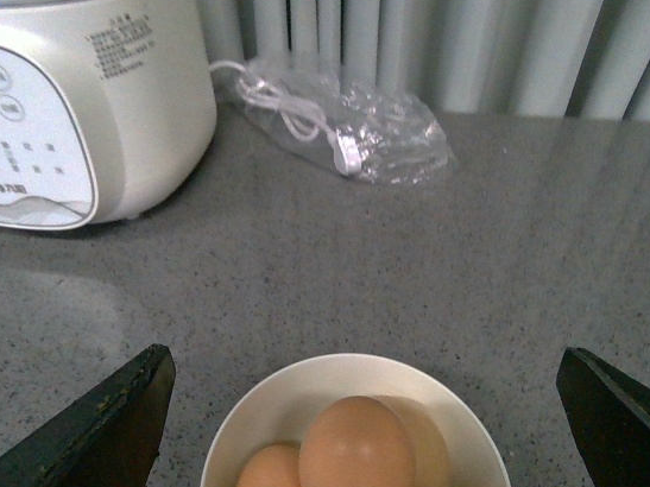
Measure the straight-line distance from the spot at column 269, row 159 to the spot at column 246, row 54. (in mm) Just the number.
160
Checking: how far is the spot at column 269, row 159 from my camera right now? (in mm) Just the number.
455
closer to camera: the spot at column 534, row 422 or the spot at column 390, row 315?
spot at column 534, row 422
Which is further into the scene, the spot at column 232, row 116 or the spot at column 466, row 214?
spot at column 232, row 116
Is it the case that the spot at column 246, row 54 lies farther from the camera than the spot at column 391, row 308? (yes/no)
yes
